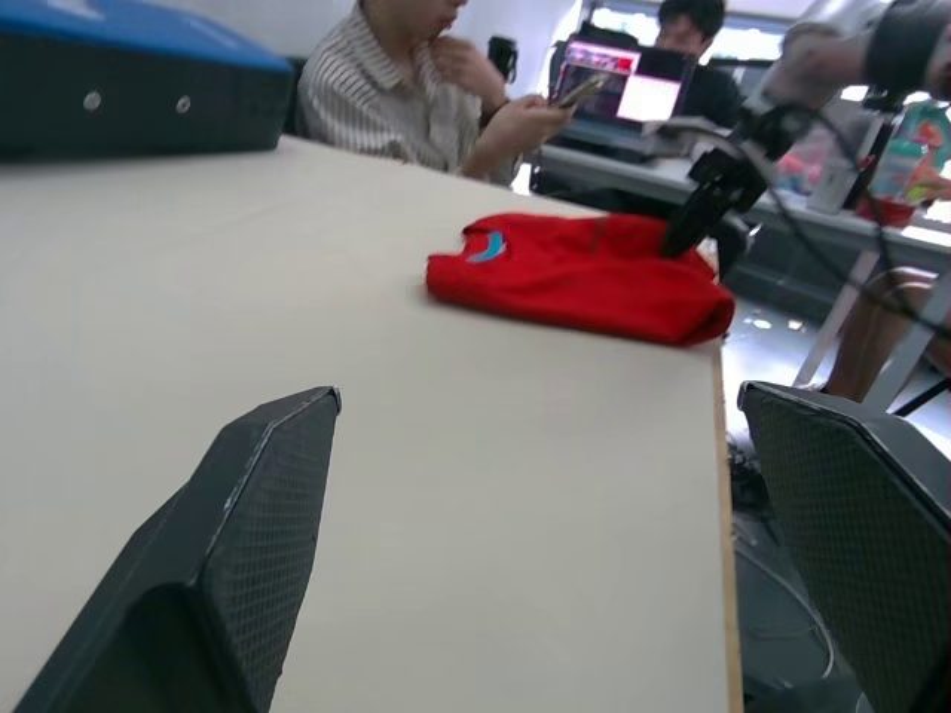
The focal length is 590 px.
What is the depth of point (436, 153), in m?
1.005
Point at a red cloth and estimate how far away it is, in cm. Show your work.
Location: (589, 274)
Opposite edges: (464, 247), (729, 293)
Span in pixels = √((729 - 464)² + (293 - 247)²) = 269 px
Actual span ≈ 20.9 cm
Depth = focal length × actual span / span in pixels = 590 × 20.9 / 269 = 45.8 cm
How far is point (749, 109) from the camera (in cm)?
48.9
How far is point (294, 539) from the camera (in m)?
0.078
